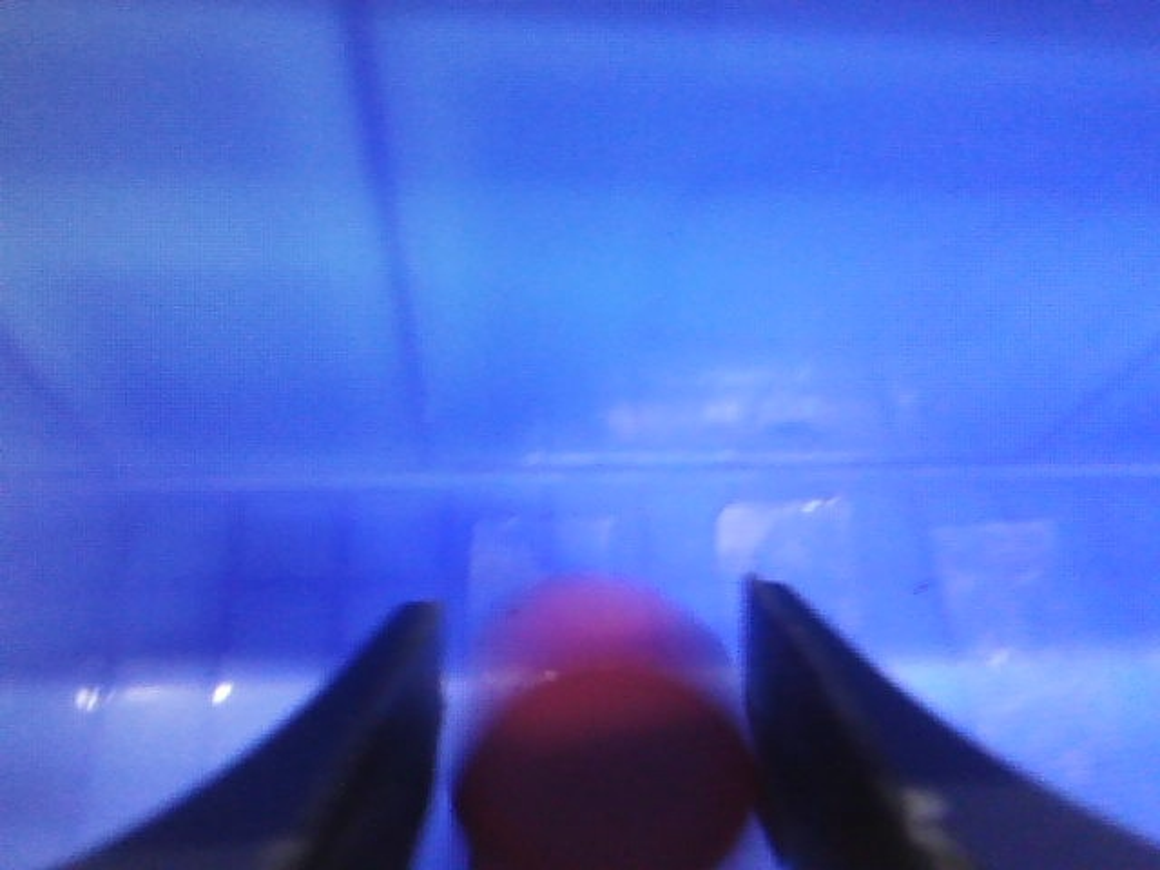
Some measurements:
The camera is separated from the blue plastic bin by 15 centimetres.
